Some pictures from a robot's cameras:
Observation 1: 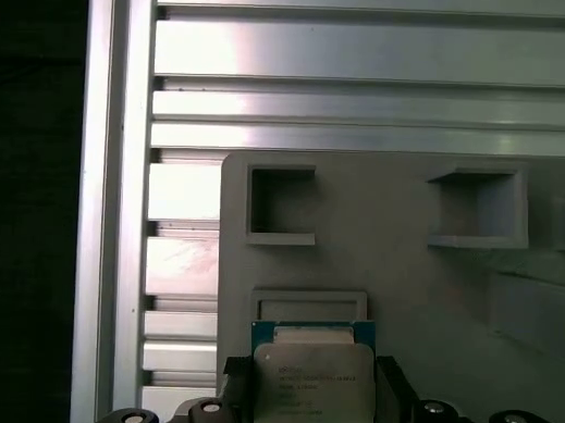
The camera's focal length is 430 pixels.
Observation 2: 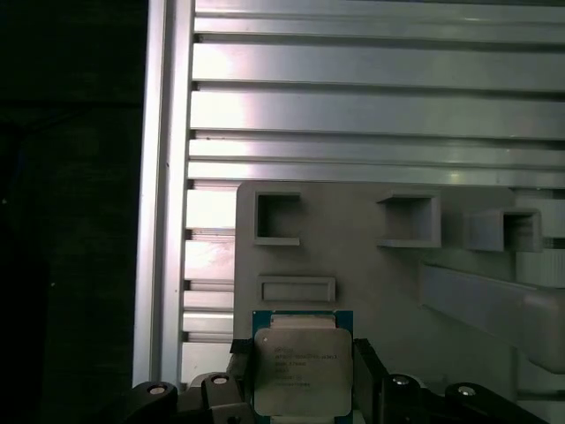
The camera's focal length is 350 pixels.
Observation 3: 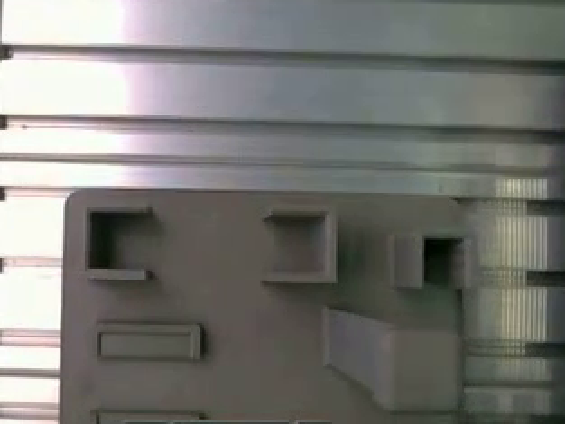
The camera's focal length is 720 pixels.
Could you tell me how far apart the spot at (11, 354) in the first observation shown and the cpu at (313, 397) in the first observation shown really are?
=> The distance separating the spot at (11, 354) in the first observation shown and the cpu at (313, 397) in the first observation shown is roughly 116.3 centimetres.
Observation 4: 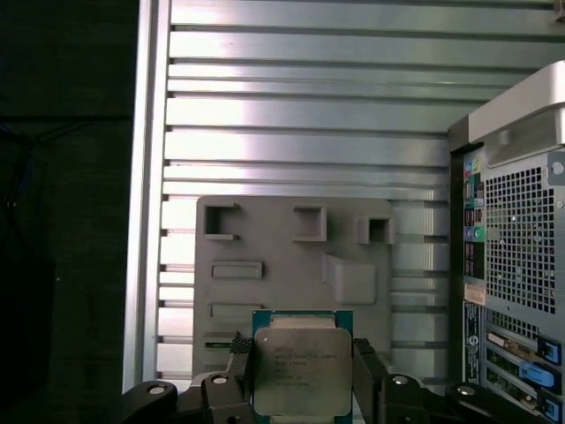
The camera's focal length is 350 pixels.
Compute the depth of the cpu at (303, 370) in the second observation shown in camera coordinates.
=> The cpu at (303, 370) in the second observation shown is at a depth of 14.9 centimetres.
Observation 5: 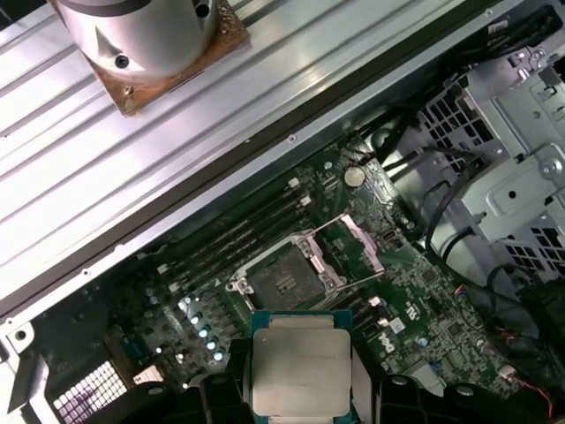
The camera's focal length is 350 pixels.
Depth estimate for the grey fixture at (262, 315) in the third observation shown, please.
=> The distance from the camera to the grey fixture at (262, 315) in the third observation shown is 38.8 centimetres.
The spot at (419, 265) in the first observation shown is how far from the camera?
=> The estimated depth of the spot at (419, 265) in the first observation shown from the camera is 22.6 centimetres.
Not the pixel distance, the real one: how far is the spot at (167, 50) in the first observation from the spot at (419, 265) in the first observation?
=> Going straight from the spot at (167, 50) in the first observation to the spot at (419, 265) in the first observation covers 17.9 centimetres.
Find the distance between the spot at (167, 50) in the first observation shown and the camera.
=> From the look of it, the spot at (167, 50) in the first observation shown is 23.7 centimetres from the camera.
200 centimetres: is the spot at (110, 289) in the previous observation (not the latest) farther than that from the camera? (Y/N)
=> N
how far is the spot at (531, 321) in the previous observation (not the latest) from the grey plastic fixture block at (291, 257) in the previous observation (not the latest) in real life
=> The spot at (531, 321) in the previous observation (not the latest) lies at a distance from the grey plastic fixture block at (291, 257) in the previous observation (not the latest) of about 22.1 centimetres.
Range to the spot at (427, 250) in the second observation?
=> In camera coordinates, the spot at (427, 250) in the second observation has a depth of 27.0 centimetres.
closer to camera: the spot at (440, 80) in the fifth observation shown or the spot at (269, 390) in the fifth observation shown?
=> From the camera's viewpoint, the closer of the spot at (440, 80) in the fifth observation shown and the spot at (269, 390) in the fifth observation shown is the spot at (269, 390) in the fifth observation shown.
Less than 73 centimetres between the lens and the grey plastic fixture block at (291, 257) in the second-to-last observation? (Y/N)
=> Y
